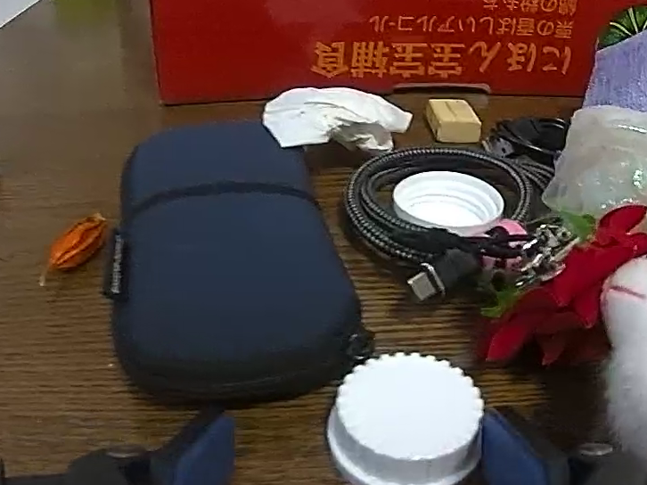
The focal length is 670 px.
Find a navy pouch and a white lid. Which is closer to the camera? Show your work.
Navy pouch: pixel (228, 284), depth: about 18.7 cm
White lid: pixel (401, 433), depth: about 15.8 cm
Compare the depths: 15.8 < 18.7
Closer to the camera: white lid
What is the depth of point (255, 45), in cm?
34.3
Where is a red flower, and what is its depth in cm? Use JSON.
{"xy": [560, 313], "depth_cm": 16.9}
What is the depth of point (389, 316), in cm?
21.8
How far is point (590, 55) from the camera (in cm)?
37.6
